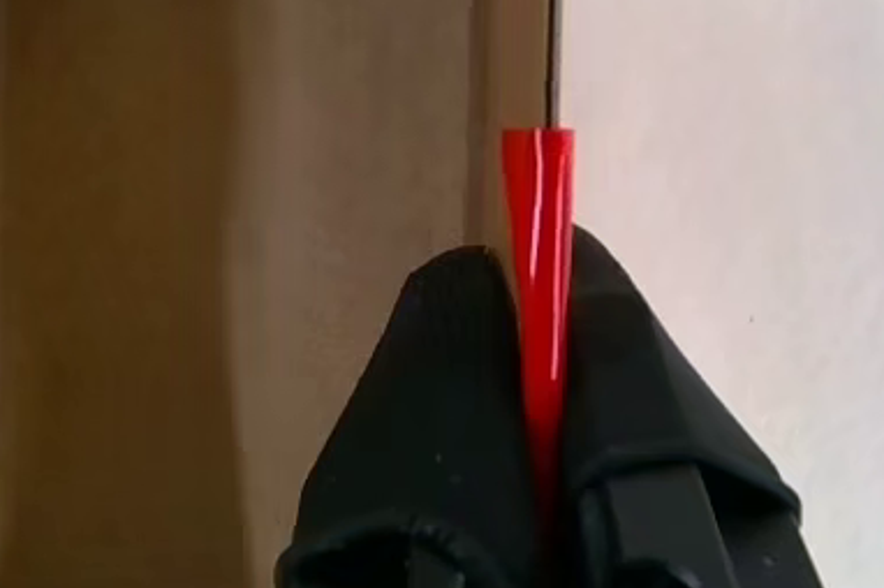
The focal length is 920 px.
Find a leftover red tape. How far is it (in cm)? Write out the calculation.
Position in the image: (540, 214)
Endpoints: (538, 128), (538, 487)
Apparent size = 487 − 128 = 359 px
Actual size ≈ 2.5 cm
Distance = focal length × actual size / apparent size = 920 × 2.5 / 359 = 6.4 cm
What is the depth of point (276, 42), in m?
0.179
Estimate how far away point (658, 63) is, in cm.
19.2
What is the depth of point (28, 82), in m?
0.196
